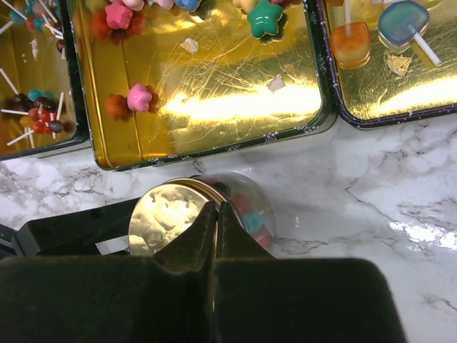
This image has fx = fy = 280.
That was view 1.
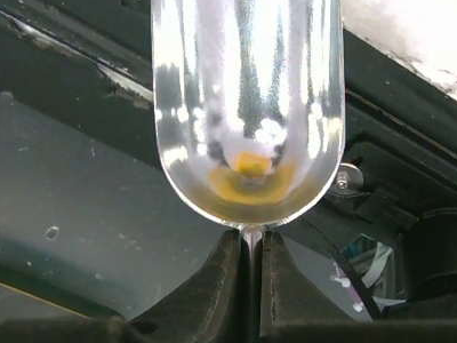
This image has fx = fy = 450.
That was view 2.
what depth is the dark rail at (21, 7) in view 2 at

about 0.279 m

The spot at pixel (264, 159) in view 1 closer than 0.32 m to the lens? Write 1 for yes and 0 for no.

1

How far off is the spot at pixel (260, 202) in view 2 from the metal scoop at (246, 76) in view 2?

about 0.038 m

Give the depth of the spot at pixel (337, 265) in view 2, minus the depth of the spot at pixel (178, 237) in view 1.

0.263 m

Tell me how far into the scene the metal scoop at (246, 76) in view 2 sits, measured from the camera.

about 0.133 m

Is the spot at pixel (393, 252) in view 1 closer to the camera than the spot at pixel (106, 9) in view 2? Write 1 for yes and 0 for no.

1

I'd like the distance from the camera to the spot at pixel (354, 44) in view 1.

about 0.160 m

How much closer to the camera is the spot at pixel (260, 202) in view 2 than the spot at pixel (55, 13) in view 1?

0.137 m

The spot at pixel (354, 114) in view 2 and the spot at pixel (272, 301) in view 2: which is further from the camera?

the spot at pixel (354, 114) in view 2

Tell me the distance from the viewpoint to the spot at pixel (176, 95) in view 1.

about 0.231 m

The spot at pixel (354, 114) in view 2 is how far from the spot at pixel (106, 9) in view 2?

about 0.159 m

